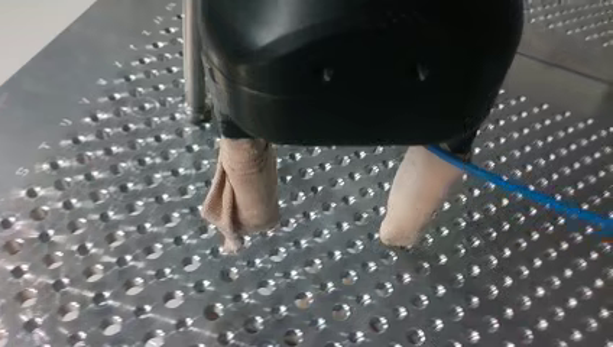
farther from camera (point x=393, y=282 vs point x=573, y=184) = point x=573, y=184
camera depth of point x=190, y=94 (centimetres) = 26.8
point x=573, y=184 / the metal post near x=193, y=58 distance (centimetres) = 27.4
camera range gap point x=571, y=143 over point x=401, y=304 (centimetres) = 11.1
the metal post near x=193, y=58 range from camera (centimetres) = 24.8
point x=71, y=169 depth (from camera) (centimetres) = 24.3
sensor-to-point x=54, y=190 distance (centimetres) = 23.4
